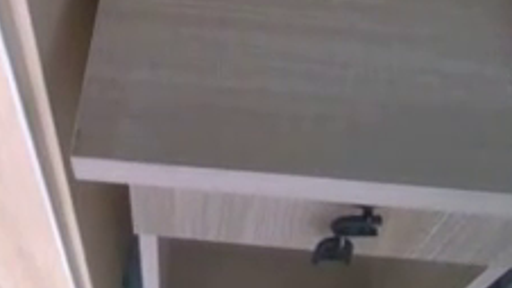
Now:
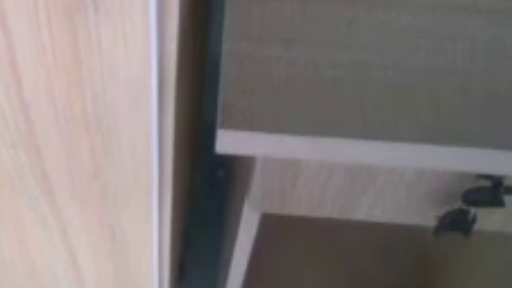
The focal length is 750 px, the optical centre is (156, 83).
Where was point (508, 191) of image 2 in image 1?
[377, 221]
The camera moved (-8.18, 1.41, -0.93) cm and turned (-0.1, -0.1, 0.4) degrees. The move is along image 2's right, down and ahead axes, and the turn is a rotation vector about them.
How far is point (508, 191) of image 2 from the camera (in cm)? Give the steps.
Match in image 1: (377, 221)
Lens distortion: small
Without the rotation = (377, 221) rotated by (0.1, 0.1, -0.4) degrees = (379, 218)
Parallax in x = 379 − 508 = -129 px
Pixels from centre = 379 − 156 = 223 px
Depth = (focal length × move right − pixels from centre × move ahead) / parallax = (750 × (-8.18) − 223 × (-0.93)) / (-129) = (-6135 − (-207.39)) / (-129) = -5927.61 / (-129) = 46.0 cm
